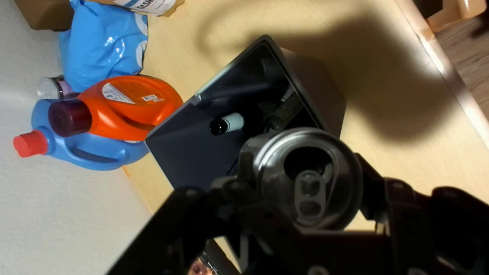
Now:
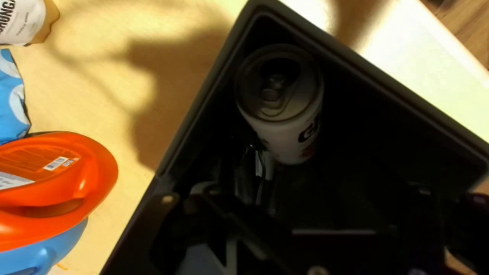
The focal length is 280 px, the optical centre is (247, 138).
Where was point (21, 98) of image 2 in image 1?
[143, 49]
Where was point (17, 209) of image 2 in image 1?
[121, 115]
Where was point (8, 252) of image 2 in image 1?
[106, 142]
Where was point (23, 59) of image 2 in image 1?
[153, 24]
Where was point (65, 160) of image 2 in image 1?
[155, 98]
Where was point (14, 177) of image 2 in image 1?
[125, 96]
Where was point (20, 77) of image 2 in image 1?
[147, 35]
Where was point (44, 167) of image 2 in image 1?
[142, 97]
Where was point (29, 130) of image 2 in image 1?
[140, 72]
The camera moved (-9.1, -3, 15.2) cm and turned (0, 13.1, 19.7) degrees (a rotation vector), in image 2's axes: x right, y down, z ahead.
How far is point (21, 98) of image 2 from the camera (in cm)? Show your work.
Match in image 1: (143, 49)
Lens distortion: small
With the camera's turn undone = (143, 49) rotated by (0, -13.1, -19.7) degrees = (34, 95)
Shift in x = 34 - 21 = 13 px
Pixels from centre = 34 - 247 = -213 px
Depth = (focal length * move right - pixels from centre * move ahead) / shift = (280 * (-9.1) - (-213) * 15.2) / 13 = (-2548 - (-3237.6)) / 13 = 689.6 / 13 = 53.0 cm
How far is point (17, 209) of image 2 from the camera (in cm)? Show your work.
Match in image 1: (121, 115)
Lens distortion: small
With the camera's turn undone = (121, 115) rotated by (0, -13.1, -19.7) degrees = (34, 174)
Shift in y = 174 - 209 = -35 px
Pixels from centre = 174 - 138 = 36 px
Depth = (focal length * move down - pixels from centre * move ahead) / shift = (280 * (-3) - 36 * 15.2) / (-35) = (-840 - 547.2) / (-35) = -1387.2 / (-35) = 39.6 cm
